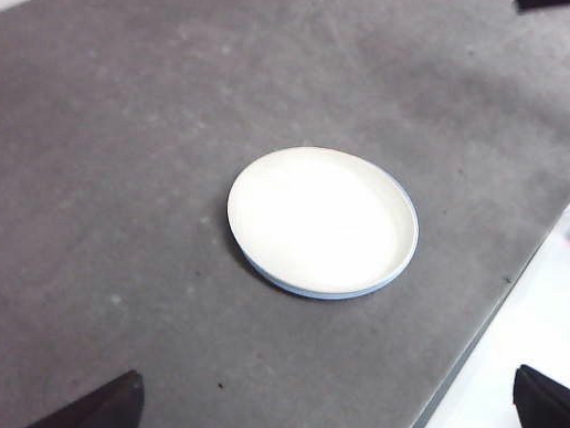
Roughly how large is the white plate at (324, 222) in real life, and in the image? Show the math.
True size: about 20.5 cm
Opposite edges: (229, 200), (414, 246)
Size in pixels = sqrt((414 - 229)^2 + (246 - 200)^2) = 191 px
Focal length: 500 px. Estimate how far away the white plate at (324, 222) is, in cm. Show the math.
Distance from the camera = focal length * true size / size in pixels = 500 * 20.5 / 191 = 53.7 cm
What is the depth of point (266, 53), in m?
0.73
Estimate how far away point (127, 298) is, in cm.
48.8
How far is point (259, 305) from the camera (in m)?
0.50
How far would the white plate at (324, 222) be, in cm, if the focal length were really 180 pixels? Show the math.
Distance from the camera = focal length * true size / size in pixels = 180 * 20.5 / 191 = 19.3 cm
